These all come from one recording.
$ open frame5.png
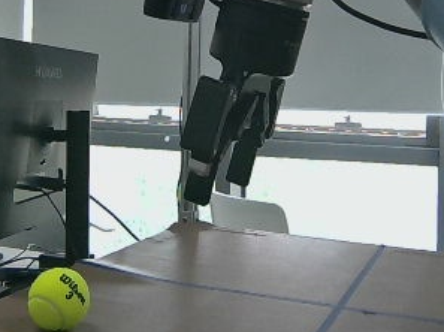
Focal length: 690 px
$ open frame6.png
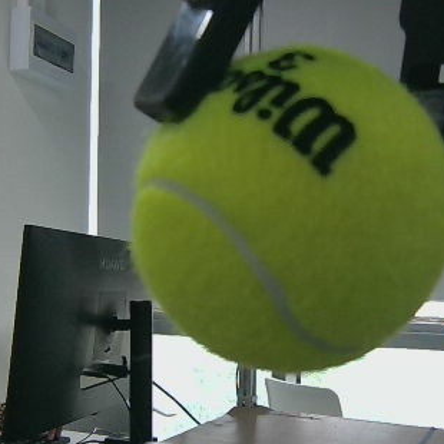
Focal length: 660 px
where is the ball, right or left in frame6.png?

right

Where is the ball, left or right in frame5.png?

left

